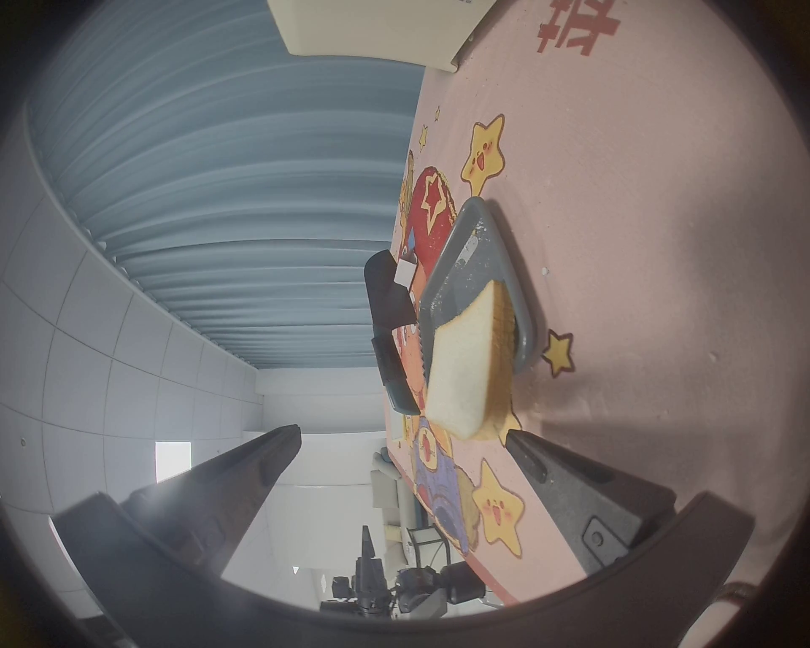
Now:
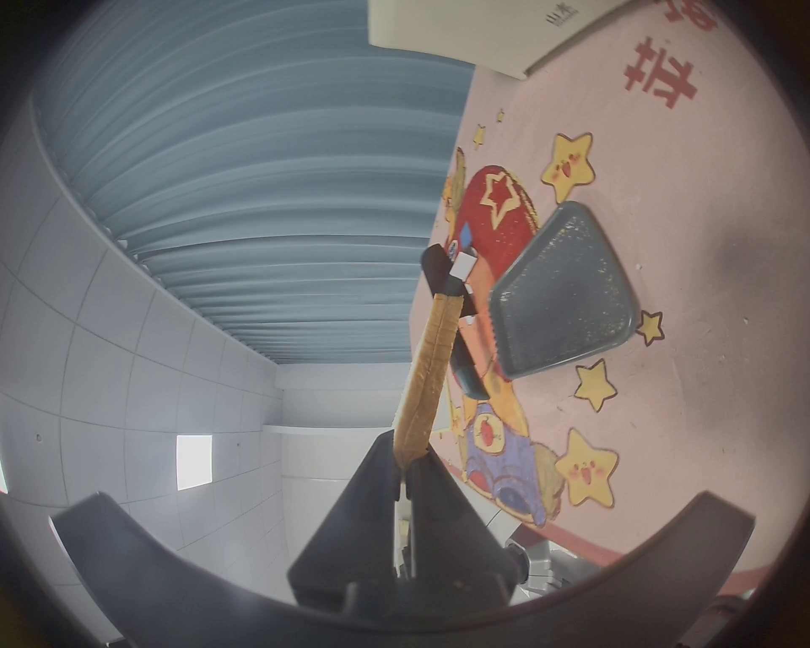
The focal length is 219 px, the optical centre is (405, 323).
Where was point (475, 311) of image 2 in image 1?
[415, 321]
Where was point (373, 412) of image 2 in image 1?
[354, 418]
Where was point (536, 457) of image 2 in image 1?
[458, 482]
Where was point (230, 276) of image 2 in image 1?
[205, 279]
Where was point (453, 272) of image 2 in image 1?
[397, 280]
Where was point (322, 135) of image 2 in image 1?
[291, 139]
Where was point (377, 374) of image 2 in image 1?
[358, 379]
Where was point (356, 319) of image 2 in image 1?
[334, 324]
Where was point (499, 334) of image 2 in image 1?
[424, 347]
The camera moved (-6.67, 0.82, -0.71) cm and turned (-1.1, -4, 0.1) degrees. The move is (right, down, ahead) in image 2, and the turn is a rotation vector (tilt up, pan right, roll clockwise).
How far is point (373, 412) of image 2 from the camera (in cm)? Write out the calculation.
In image 1: (354, 418)
Lens distortion: small
With the camera's turn undone = (354, 418) rotated by (1.1, 4, -0.1) degrees = (370, 412)
Shift in x = 370 - 373 = -3 px, too small to triangulate
Depth by eye ~ 357.0 cm
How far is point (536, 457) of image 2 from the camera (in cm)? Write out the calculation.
In image 1: (458, 482)
Lens distortion: too large to triangulate
Depth by eye ~ 17.1 cm
